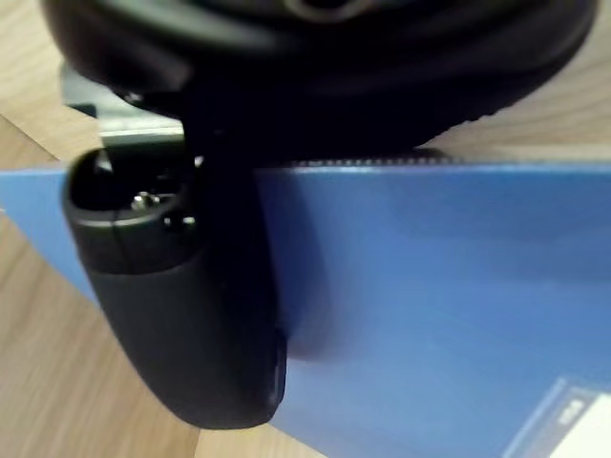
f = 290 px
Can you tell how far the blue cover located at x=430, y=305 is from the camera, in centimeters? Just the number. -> 7.6
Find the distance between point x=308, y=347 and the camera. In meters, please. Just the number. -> 0.109
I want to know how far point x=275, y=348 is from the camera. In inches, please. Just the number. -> 3.5
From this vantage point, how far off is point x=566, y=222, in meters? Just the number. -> 0.054
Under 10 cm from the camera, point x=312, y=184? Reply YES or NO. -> YES
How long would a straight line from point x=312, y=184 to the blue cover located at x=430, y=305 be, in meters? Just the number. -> 0.044
